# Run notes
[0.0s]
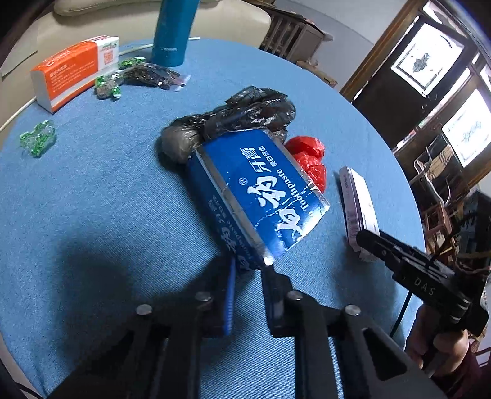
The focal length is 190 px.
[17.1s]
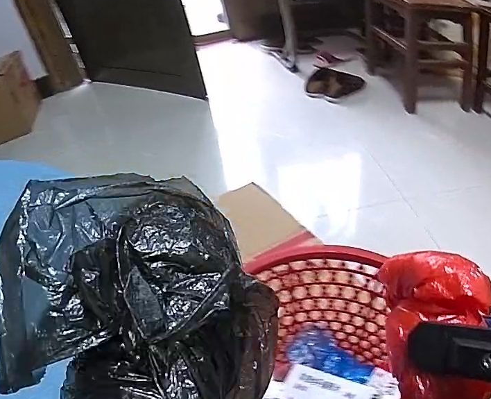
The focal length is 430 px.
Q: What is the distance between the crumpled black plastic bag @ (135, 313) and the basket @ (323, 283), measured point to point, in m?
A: 0.330 metres.
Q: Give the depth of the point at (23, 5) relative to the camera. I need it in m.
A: 1.996 metres.
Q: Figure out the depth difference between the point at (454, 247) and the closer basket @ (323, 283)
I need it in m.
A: 0.708 metres.
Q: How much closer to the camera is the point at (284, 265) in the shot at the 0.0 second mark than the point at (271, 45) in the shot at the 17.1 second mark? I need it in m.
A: 2.192 metres.
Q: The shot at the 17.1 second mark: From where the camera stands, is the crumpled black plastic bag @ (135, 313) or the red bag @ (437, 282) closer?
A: The crumpled black plastic bag.
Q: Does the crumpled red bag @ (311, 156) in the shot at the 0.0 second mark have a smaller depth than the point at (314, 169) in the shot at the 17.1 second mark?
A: Yes.
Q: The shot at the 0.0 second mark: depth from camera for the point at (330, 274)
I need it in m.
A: 0.148 metres.
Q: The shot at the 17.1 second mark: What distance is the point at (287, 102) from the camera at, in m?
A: 1.813 metres.
